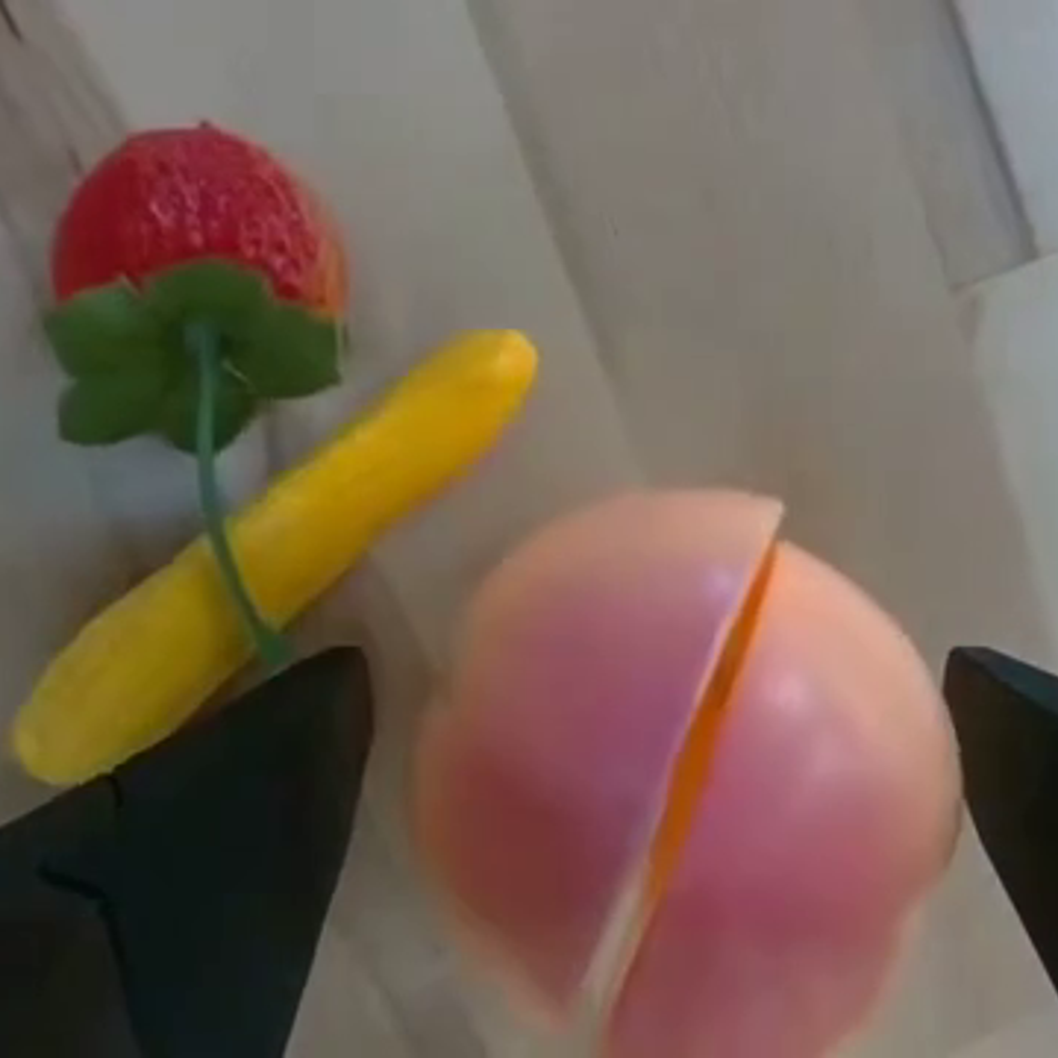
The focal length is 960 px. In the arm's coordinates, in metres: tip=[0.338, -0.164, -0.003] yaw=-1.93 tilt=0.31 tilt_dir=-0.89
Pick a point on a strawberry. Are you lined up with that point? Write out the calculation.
Strawberry: at (201, 277)
Where the gripper would land: (687, 689)
Error right in the picture ≈ -0.048 m
Error up in the picture ≈ 0.043 m
Picture right, in the arm's axes = (cos(yaw), sin(yaw)) = (cos(-1.93), sin(-1.93)) = (-0.352, -0.936)
Picture up, in the arm's axes = (-sin(yaw), cos(yaw)) = (0.936, -0.352)
Move = error right × picture right + error up × picture up = -0.048 × (-0.352, -0.936) + 0.043 × (0.936, -0.352) = (0.057, 0.030) m
New position = tip + move = (0.338, -0.164) + (0.057, 0.030) = (0.395, -0.134) m
Length of the move = √(0.057² + 0.030²) = 0.064 m
Lined up (within 0.02 m)? 0.064 ≥ 0.02, so no
